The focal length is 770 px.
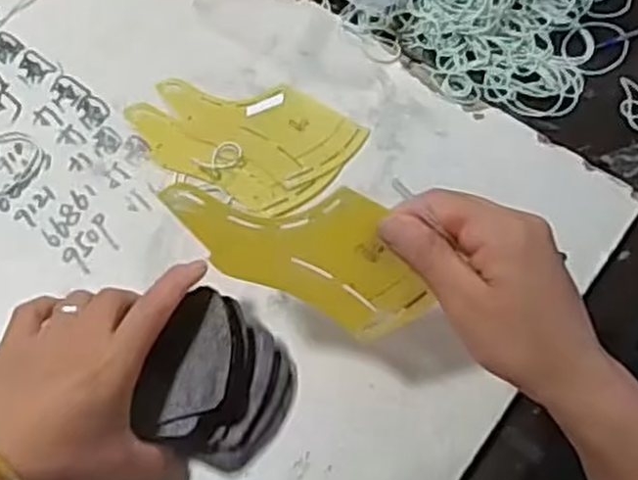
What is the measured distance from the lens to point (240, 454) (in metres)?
0.447

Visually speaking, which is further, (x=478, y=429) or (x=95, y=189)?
(x=95, y=189)

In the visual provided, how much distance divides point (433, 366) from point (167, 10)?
1.130ft

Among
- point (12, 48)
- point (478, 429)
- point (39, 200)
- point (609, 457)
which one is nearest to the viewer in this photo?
point (609, 457)

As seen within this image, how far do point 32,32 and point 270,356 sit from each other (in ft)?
1.071

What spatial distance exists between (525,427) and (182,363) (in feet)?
0.671

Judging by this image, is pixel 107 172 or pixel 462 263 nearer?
pixel 462 263

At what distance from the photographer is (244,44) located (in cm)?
58.4

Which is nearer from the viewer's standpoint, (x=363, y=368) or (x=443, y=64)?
(x=363, y=368)

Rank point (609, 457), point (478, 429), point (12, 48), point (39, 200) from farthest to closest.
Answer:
point (12, 48), point (39, 200), point (478, 429), point (609, 457)

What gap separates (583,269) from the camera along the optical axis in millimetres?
498

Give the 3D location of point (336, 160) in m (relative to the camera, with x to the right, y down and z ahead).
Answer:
(0.012, -0.056, 0.536)

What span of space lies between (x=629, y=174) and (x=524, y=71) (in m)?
0.107

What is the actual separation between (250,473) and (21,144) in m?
0.286

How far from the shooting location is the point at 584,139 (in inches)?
21.38

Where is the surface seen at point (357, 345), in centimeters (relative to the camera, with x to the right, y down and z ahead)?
(2.4, 6.6, 48.2)

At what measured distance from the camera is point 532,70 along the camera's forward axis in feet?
1.847

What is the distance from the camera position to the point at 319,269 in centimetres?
40.2

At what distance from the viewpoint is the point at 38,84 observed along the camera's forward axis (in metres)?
0.574

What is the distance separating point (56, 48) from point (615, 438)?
1.548 feet

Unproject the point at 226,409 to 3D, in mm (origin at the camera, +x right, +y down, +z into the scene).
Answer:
(-52, 95, 434)

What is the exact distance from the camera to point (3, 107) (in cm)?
56.6

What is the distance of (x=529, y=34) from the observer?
1.892 feet
